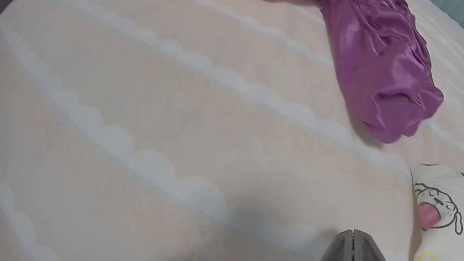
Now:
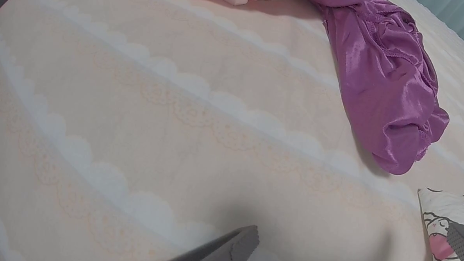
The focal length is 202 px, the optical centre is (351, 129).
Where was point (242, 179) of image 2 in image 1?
[238, 141]
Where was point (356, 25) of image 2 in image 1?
[350, 9]
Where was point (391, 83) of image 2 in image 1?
[382, 59]
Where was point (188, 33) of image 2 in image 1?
[192, 18]
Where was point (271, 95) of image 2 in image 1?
[268, 71]
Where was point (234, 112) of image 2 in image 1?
[233, 84]
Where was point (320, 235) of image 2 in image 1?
[311, 195]
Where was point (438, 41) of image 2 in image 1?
[438, 29]
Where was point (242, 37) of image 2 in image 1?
[242, 21]
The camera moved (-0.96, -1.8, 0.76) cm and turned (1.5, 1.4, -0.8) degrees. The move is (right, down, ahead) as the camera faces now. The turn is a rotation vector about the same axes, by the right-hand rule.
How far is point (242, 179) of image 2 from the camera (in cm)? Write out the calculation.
Same point in image 1: (238, 141)
Lens distortion: too large to triangulate
Depth by eye ~ 10.0 cm
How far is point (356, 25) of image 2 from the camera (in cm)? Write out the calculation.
Same point in image 1: (350, 9)
Lens distortion: too large to triangulate
Depth by eye ~ 20.6 cm
